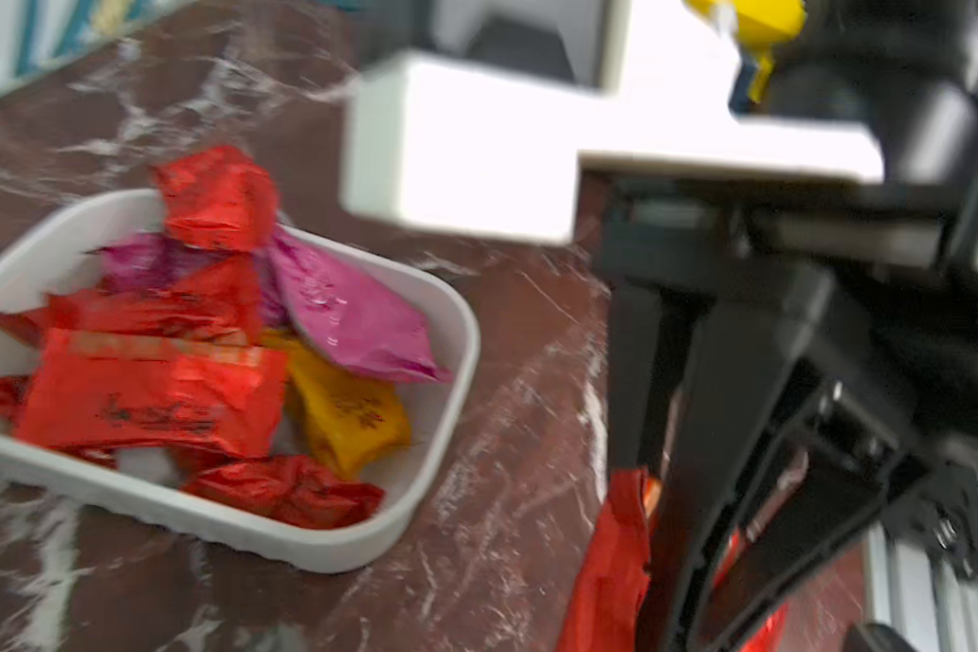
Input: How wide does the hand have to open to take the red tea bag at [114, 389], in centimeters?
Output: 4.9 cm.
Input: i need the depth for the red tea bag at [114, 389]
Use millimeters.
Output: 300 mm.
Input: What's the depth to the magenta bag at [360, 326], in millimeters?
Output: 359 mm.
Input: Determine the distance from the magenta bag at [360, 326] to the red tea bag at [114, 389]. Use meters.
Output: 0.116 m.
